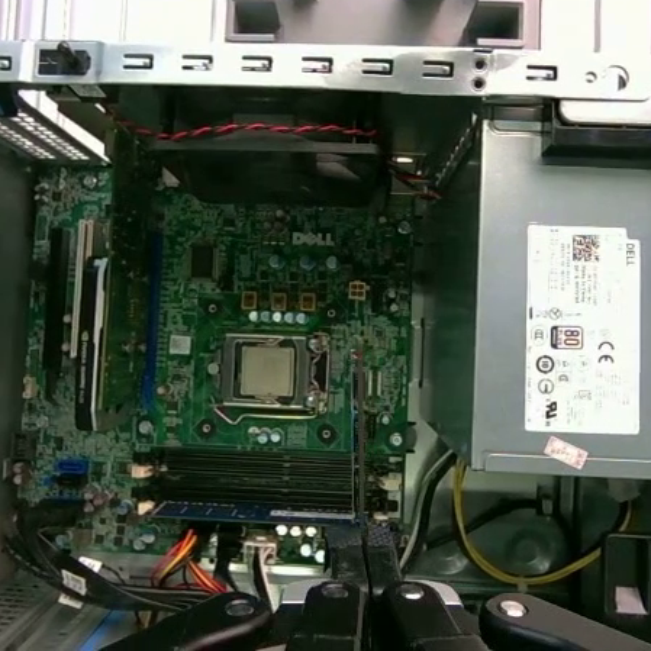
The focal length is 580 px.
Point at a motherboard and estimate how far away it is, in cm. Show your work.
Position in the image: (216, 360)
Edges: (29, 336), (409, 371)
Span in pixels = sqrt((409 - 29)^2 + (371 - 336)^2) = 382 px
True span: about 24.1 cm
Depth = focal length * true span / span in pixels = 580 * 24.1 / 382 = 36.6 cm
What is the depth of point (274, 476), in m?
0.351
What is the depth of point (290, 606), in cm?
10.6
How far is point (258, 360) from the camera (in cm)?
35.4
